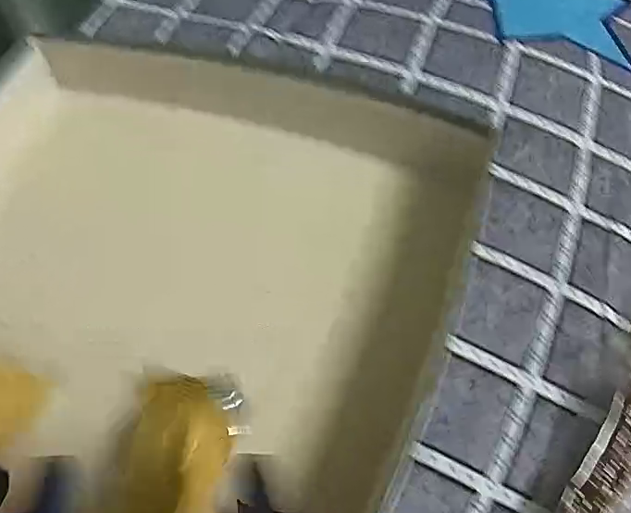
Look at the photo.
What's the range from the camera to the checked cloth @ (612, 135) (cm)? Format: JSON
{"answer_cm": 23.4}
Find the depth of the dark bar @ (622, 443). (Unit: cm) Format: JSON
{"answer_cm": 15.8}
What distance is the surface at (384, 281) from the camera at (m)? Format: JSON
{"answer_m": 0.199}
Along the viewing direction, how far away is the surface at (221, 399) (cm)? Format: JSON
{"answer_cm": 17.6}
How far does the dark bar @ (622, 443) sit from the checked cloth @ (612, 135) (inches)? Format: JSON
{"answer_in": 5.5}
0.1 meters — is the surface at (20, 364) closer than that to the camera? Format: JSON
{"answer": false}
